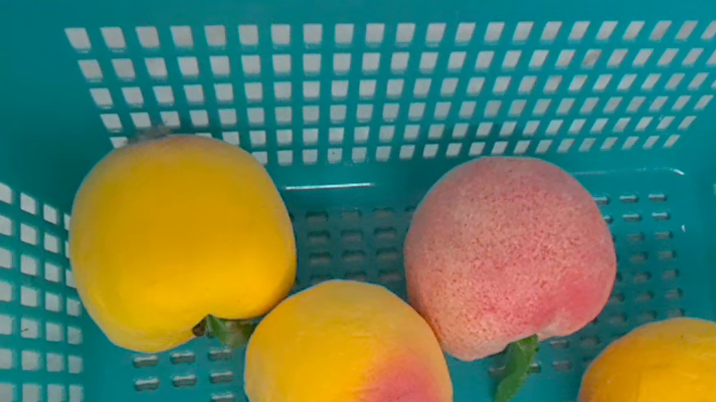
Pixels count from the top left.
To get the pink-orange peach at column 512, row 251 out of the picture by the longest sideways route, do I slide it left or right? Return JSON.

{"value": "left"}

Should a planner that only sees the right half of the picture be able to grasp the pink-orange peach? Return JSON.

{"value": "yes"}

